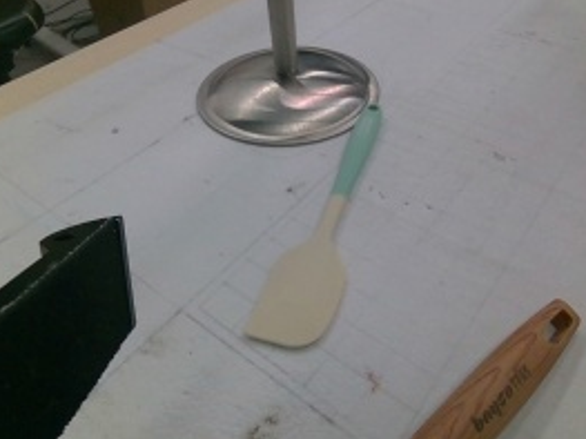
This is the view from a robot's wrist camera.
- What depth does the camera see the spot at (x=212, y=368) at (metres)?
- 0.232 metres.
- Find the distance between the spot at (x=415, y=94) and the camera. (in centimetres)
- 38.4 centimetres.
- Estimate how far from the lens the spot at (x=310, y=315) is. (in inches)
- 9.7 inches.
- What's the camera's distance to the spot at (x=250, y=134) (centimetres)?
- 35.1 centimetres.
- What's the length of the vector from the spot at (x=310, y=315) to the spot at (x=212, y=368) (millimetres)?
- 54 millimetres.
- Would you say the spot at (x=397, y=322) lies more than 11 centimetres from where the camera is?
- Yes.
